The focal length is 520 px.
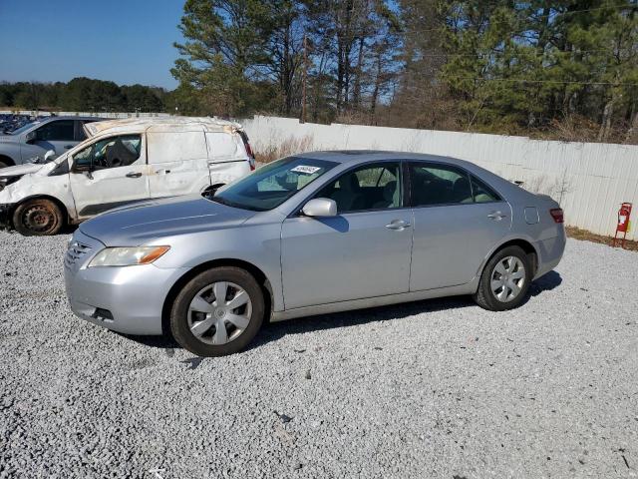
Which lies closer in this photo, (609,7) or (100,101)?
(609,7)

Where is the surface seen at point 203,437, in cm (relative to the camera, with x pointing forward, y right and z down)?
(300, -67, 115)

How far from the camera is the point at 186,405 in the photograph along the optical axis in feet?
10.9

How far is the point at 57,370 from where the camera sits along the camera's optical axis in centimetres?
368

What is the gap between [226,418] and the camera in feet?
10.5

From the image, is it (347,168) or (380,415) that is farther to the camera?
(347,168)

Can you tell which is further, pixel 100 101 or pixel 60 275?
pixel 100 101

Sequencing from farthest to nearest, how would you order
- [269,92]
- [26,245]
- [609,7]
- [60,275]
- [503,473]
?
1. [269,92]
2. [609,7]
3. [26,245]
4. [60,275]
5. [503,473]

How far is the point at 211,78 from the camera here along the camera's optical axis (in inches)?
1519

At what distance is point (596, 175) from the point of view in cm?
1065

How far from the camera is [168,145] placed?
8461 mm

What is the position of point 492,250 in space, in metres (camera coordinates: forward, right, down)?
(5.07, 1.71, 0.11)

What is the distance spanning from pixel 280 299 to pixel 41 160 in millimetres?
7853

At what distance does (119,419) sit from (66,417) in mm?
310

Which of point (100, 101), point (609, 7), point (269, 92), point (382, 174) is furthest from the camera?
point (100, 101)

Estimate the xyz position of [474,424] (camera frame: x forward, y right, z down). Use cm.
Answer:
(329, 99, 118)

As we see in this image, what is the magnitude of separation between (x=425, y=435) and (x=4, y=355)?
310cm

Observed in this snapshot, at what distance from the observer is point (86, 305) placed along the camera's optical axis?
389cm

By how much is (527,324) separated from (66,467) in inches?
161

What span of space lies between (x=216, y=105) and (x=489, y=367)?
38.6 metres

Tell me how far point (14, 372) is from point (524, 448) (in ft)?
11.2

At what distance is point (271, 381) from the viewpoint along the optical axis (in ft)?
12.1

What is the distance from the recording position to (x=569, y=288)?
630 cm
